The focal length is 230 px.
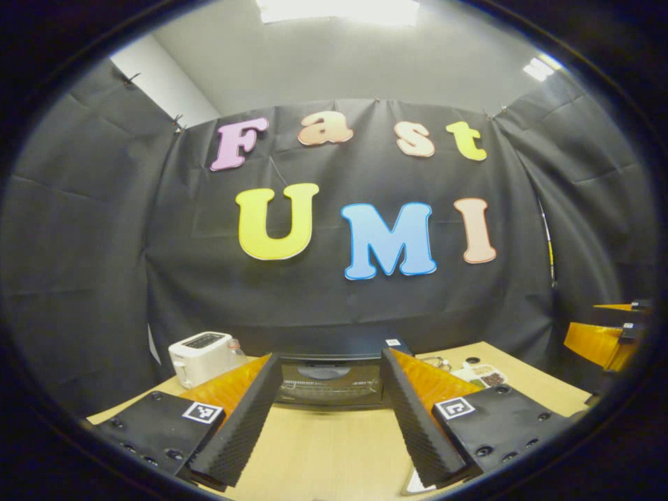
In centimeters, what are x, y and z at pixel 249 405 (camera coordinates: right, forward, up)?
(-3.6, 7.0, -7.7)

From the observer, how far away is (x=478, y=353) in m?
0.62

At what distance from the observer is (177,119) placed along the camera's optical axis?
1076 mm

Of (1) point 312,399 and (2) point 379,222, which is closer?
(1) point 312,399

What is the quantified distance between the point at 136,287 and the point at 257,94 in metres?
2.40

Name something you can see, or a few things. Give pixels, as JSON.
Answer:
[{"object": "oven", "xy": [330, 379]}]

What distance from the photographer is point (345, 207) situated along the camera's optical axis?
0.90 m

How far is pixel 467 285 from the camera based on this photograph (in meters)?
0.82

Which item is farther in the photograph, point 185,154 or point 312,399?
point 185,154

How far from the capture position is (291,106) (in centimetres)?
106.9

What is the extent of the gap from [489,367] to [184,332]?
1.26 m

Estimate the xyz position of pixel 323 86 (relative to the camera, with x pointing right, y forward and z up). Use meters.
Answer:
(-0.077, 1.671, 1.891)

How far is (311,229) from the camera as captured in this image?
34.28 inches

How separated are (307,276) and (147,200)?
35.96 inches

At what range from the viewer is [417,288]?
832 millimetres

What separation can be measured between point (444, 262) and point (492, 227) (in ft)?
1.17

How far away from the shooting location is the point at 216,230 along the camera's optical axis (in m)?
0.88

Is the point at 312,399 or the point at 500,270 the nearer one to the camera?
the point at 312,399
